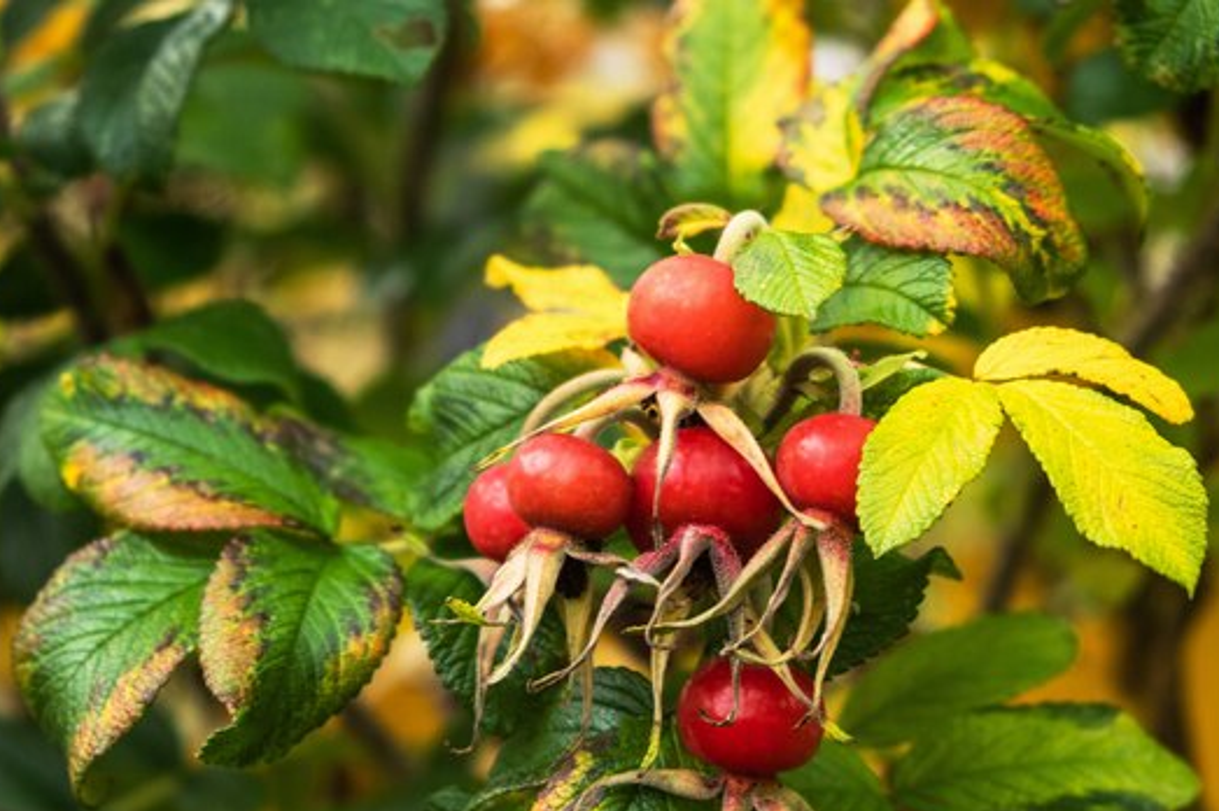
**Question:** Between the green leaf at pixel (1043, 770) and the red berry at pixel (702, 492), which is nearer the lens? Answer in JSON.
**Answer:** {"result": "red berry"}

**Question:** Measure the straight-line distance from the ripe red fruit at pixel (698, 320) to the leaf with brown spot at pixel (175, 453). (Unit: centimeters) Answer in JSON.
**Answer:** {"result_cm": 10.3}

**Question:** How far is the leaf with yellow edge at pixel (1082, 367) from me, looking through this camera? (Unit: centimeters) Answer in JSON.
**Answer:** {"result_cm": 38.0}

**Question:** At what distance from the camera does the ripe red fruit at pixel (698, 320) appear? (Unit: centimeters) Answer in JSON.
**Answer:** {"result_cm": 38.3}

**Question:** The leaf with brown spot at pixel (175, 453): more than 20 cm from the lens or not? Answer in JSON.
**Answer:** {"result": true}

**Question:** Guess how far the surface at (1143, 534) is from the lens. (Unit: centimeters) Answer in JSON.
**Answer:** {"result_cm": 36.3}

